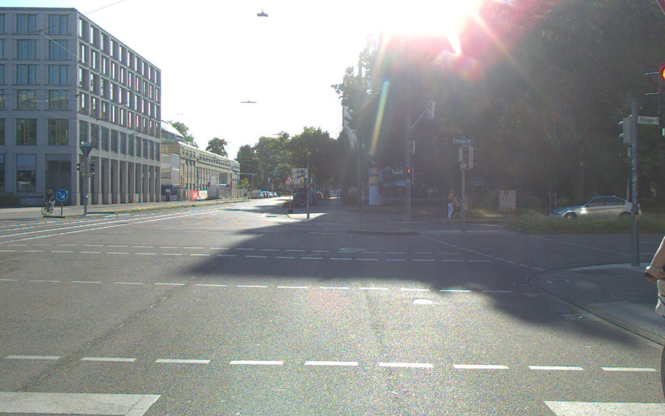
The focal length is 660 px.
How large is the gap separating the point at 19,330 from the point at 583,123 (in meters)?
45.8

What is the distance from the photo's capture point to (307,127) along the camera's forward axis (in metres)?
80.0

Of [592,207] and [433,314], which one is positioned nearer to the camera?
[433,314]

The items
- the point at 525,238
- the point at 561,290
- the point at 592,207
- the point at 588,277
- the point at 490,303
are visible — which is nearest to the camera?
the point at 490,303

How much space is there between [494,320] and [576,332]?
3.52ft

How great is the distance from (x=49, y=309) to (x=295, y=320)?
129 inches

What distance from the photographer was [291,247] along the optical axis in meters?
19.1

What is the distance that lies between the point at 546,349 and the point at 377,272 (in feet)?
22.5

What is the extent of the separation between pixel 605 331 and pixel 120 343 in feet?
18.3

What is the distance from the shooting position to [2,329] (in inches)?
298

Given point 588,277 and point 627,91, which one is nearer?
point 588,277

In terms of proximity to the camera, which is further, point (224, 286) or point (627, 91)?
point (627, 91)

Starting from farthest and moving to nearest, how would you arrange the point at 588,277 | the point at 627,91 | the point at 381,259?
the point at 627,91 > the point at 381,259 > the point at 588,277

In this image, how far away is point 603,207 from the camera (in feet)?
106

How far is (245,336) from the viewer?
24.3 feet

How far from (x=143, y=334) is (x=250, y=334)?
1155 millimetres

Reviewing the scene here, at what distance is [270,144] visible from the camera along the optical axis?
78.5 meters

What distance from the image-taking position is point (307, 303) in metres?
9.68

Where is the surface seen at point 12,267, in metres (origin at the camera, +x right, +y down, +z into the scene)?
(-6.32, 1.12, 13.36)

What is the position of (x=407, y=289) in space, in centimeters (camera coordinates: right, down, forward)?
(129, 133, 1131)

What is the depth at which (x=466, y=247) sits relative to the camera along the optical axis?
19.4 meters

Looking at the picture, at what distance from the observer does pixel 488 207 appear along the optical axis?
48.5 m

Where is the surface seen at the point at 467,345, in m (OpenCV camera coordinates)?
(1.43, 1.39, 7.00)
